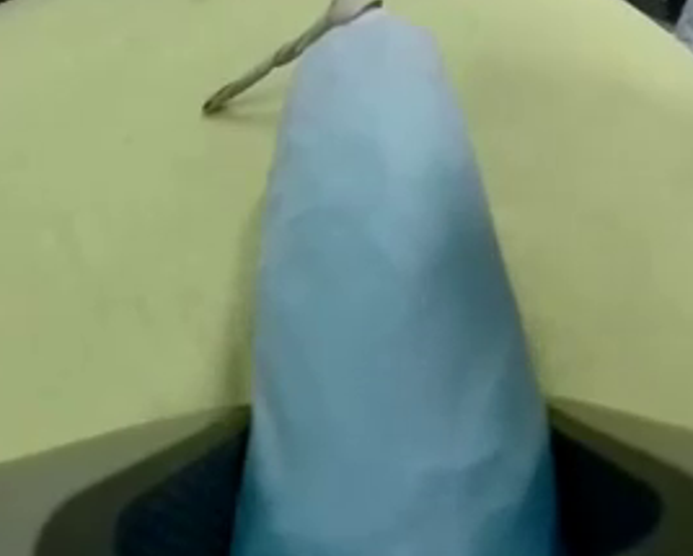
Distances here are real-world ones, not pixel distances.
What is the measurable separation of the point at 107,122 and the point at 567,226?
23.1cm

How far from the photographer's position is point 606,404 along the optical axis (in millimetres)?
113

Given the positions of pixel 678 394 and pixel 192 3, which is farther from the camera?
pixel 192 3

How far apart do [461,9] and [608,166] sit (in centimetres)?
16.9

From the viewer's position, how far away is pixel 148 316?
0.132m

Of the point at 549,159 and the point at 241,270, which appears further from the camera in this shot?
the point at 549,159

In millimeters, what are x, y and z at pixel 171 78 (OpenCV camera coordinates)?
(-104, -112, 198)

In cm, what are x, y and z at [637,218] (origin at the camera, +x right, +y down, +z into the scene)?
(12.8, -2.2, 14.4)

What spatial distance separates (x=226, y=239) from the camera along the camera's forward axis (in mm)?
146

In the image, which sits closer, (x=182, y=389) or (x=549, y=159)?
(x=182, y=389)

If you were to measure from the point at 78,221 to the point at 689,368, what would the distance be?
250 mm

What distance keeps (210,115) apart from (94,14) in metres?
0.211

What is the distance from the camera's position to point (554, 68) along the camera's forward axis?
0.648 feet

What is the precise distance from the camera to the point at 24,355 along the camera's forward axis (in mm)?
125

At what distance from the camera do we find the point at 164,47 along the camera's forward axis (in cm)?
21.6

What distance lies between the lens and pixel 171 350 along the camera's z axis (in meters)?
0.126

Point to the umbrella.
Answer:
(386,378)

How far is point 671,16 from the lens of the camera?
1740 mm
